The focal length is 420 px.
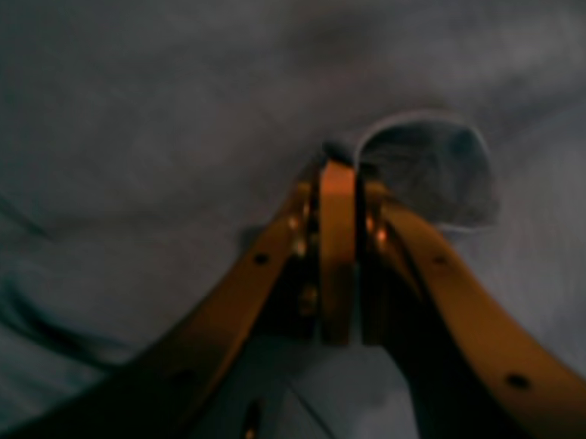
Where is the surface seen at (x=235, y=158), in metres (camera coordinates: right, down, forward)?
(-0.026, -0.028, 0.199)

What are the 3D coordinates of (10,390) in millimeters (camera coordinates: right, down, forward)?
(-136, 83, 218)

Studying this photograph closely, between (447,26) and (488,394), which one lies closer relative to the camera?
(488,394)

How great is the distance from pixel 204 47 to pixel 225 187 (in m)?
0.065

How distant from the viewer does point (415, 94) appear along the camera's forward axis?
0.185m

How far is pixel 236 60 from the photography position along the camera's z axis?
7.80 inches

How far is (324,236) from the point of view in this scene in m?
0.099

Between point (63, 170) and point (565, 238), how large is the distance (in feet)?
0.780

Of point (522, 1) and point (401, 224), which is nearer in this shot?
point (401, 224)

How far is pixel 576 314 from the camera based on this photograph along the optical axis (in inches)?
6.94

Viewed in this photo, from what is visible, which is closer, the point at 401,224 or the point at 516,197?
the point at 401,224

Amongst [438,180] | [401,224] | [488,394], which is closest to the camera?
[488,394]

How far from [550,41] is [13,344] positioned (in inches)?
11.37

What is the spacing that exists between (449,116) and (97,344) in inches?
7.83

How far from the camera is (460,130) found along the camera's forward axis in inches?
6.74

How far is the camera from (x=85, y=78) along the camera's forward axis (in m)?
0.210

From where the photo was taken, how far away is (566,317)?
17.7 centimetres

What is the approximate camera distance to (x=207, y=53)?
0.200m

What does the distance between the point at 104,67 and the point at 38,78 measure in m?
0.033

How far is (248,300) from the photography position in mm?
74

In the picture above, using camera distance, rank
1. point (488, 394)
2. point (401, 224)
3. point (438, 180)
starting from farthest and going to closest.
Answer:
point (438, 180), point (401, 224), point (488, 394)

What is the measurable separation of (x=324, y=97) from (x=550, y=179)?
110mm

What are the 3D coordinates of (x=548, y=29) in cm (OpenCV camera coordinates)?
(11.5, -8.6, 17.5)
